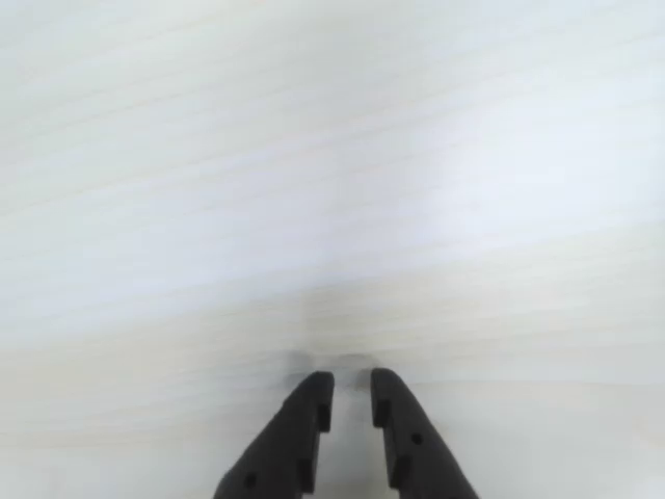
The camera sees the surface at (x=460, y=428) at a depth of 11.6 centimetres.
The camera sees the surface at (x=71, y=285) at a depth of 14.2 centimetres.
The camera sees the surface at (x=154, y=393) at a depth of 13.5 centimetres.
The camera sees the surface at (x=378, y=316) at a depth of 12.1 centimetres.
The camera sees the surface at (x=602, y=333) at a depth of 10.9 centimetres.
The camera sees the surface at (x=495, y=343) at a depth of 11.4 centimetres.
